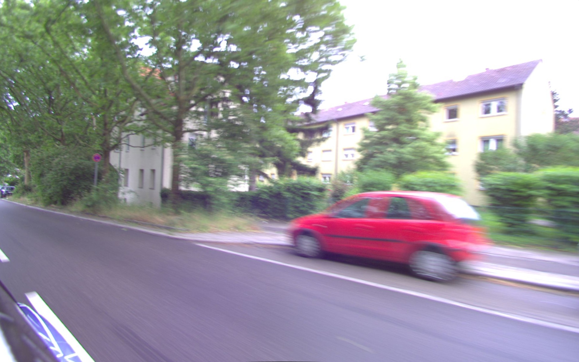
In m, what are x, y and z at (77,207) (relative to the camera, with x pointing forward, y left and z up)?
(17.21, 11.89, -1.50)

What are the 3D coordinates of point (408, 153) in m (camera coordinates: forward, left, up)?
(13.66, -5.60, 1.19)

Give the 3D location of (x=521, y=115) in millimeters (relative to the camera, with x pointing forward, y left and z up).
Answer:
(21434, -16875, 4474)

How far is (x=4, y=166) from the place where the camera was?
196ft

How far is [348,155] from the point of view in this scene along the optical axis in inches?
1338

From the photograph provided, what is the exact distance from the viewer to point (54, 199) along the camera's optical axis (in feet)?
68.4

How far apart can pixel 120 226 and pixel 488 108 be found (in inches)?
1174

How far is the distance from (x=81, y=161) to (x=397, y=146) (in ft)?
57.0

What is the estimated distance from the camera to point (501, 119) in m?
22.3

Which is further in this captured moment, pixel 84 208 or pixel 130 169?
pixel 130 169

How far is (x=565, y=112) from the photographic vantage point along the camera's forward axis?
107ft

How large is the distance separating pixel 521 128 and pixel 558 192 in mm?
16010

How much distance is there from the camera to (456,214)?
4.68m

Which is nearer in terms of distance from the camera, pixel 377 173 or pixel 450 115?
pixel 377 173

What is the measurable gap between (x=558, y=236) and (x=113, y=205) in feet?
58.9

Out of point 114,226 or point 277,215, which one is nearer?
point 114,226

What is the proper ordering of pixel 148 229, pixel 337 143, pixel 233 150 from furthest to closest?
pixel 337 143
pixel 233 150
pixel 148 229

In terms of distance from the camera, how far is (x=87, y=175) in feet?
58.2

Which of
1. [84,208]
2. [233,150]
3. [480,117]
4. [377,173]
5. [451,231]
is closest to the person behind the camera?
[451,231]

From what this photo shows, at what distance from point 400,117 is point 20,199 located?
112 feet

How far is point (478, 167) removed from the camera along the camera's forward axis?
76.6 ft

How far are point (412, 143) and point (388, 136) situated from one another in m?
1.30

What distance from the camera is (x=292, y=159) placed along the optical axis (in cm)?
1843
